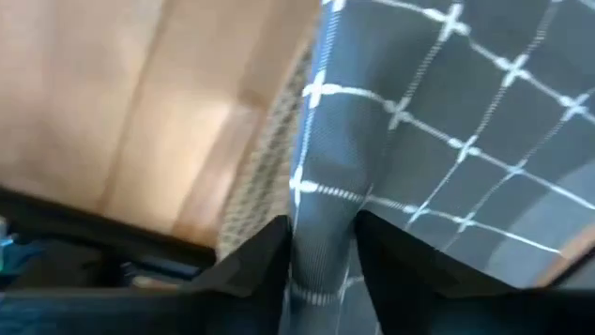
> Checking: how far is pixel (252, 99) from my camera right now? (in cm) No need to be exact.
Close to 16 centimetres.
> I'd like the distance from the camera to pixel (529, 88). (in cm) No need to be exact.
About 16 centimetres.
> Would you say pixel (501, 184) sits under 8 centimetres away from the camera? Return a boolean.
False
